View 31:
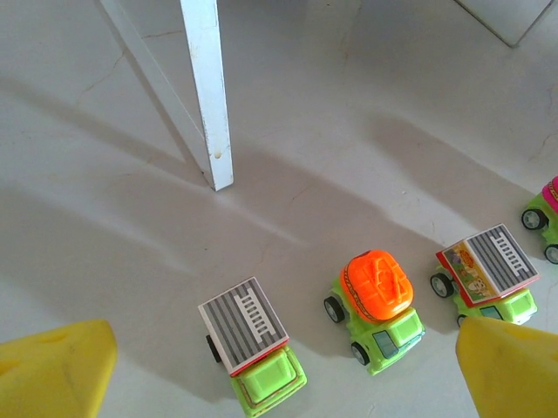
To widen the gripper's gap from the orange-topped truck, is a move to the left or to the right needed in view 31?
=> left
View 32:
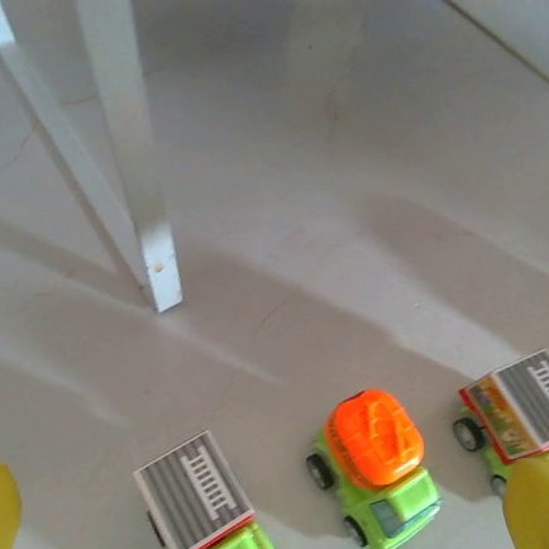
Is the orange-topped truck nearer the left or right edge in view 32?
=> right
